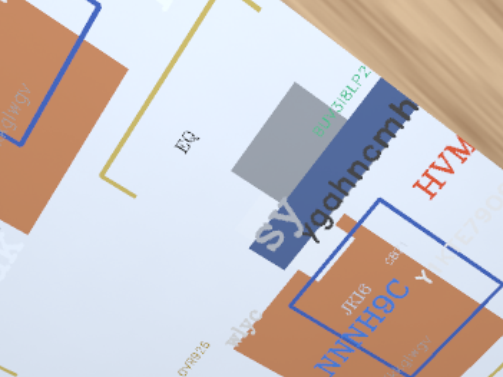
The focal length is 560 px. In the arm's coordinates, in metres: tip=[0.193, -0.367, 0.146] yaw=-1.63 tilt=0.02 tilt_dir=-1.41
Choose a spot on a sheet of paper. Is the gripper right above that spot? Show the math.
Sheet of paper: at (174, 212)
Going straight down, the gripper lands at: (267, 179)
Gap right in the image: about -0.030 m
Gap up in the image: about -0.011 m
Image right, in the arm's axes = (cos(yaw), sin(yaw)) = (cos(-1.63), sin(-1.63)) = (-0.059, -0.998)
Image up, in the arm's axes = (-sin(yaw), cos(yaw)) = (0.998, -0.059)
Move = gap right * image right + gap up * image up = -0.030 * (-0.059, -0.998) + (-0.011) * (0.998, -0.059) = (-0.009, 0.031) m
Goal = tip + move = (0.193, -0.367) + (-0.009, 0.031) = (0.184, -0.336) m
Length of the move = sqrt((-0.009)^2 + 0.031^2) = 0.032 m
Lined up (within 0.02 m)? 0.032 >= 0.02, so no
